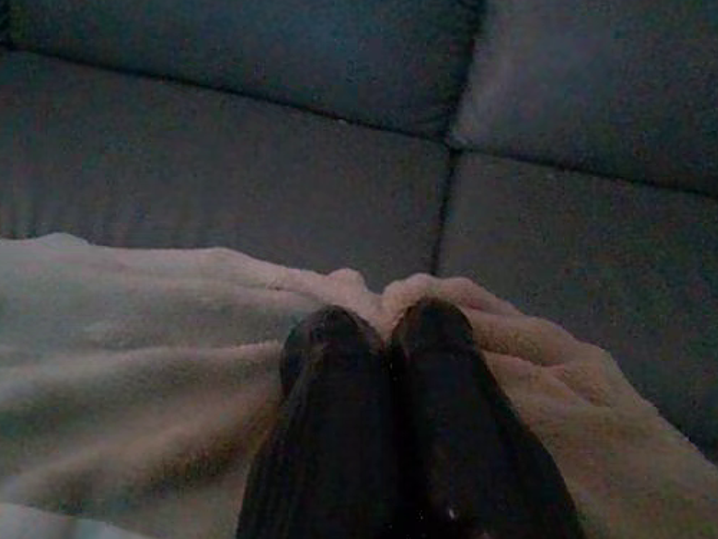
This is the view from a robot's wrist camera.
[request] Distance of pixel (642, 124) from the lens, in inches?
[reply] Approximately 23.6 in.
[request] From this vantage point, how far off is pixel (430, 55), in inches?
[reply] Approximately 24.7 in.
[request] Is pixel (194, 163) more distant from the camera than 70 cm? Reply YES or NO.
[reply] NO.
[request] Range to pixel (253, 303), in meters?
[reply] Approximately 0.116 m.
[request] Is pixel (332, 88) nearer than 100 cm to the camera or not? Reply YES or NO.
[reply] YES.
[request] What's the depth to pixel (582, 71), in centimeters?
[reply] Approximately 59.6 cm.
